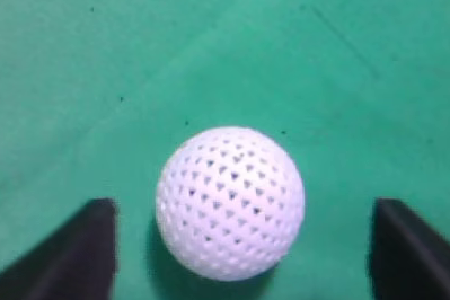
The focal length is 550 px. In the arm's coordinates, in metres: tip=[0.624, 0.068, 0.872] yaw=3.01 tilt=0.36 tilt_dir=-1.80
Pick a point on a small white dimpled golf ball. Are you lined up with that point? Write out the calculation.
Small white dimpled golf ball: pixel (231, 199)
Where the gripper would land: (245, 227)
Error right in the picture ≈ -0.003 m
Error up in the picture ≈ 0.007 m
Picture right, in the arm's axes = (cos(yaw), sin(yaw)) = (cos(3.01), sin(3.01)) = (-0.991, 0.131)
Picture up, in the arm's axes = (-sin(yaw), cos(yaw)) = (-0.131, -0.991)
Move = error right * picture right + error up * picture up = -0.003 * (-0.991, 0.131) + 0.007 * (-0.131, -0.991) = (0.002, -0.007) m
Goal = tip + move = (0.624, 0.068) + (0.002, -0.007) = (0.626, 0.061) m
Length of the move = sqrt(0.002^2 + (-0.007)^2) = 0.007 m
Lined up (within 0.02 m)? 0.007 < 0.02, so yes
